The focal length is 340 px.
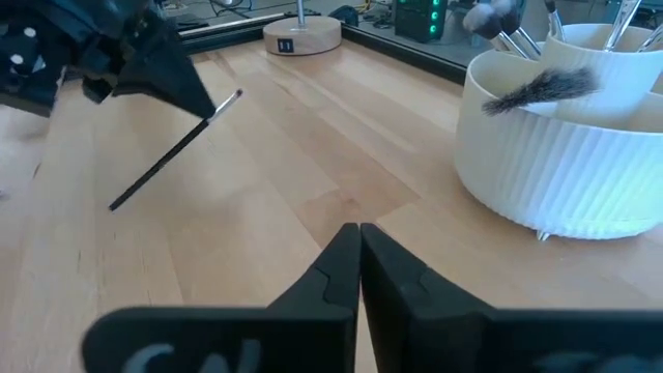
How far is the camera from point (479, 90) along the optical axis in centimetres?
18.2

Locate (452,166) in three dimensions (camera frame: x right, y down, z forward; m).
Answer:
(0.094, -0.015, 0.259)

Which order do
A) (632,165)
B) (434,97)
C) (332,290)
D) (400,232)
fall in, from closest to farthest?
(332,290) < (632,165) < (400,232) < (434,97)

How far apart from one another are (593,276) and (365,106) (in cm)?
22.8

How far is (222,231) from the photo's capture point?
21.4 centimetres

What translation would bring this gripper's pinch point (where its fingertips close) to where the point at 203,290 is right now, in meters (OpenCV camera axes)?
(-0.079, 0.038, 0.072)

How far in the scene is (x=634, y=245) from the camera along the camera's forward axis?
0.639 feet

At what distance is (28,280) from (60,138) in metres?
0.171

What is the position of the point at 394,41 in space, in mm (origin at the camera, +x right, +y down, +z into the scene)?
(84, -186, 435)

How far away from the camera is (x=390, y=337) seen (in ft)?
0.238

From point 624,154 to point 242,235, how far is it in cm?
20.1

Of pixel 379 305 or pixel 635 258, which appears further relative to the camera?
pixel 635 258

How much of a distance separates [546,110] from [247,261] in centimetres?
18.0

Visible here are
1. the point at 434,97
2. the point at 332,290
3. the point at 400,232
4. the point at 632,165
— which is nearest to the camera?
the point at 332,290

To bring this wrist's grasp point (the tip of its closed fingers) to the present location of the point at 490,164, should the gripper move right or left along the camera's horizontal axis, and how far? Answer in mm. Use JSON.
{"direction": "right", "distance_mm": 82}

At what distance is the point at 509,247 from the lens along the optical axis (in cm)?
19.9

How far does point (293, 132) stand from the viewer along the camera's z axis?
0.302 meters

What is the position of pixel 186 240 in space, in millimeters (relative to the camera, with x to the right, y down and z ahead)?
(-88, 34, 208)

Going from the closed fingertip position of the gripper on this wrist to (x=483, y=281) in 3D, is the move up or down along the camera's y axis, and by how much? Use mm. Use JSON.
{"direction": "down", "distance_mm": 34}

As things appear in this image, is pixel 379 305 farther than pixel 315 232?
No

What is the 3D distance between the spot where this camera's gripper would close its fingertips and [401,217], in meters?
0.116

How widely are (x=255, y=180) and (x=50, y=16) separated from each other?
146mm

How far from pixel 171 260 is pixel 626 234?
0.256 metres

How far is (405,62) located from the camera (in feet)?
1.380

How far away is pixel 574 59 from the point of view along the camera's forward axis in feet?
0.539

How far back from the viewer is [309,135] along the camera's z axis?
29.7 centimetres

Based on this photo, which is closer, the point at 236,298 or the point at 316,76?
the point at 236,298
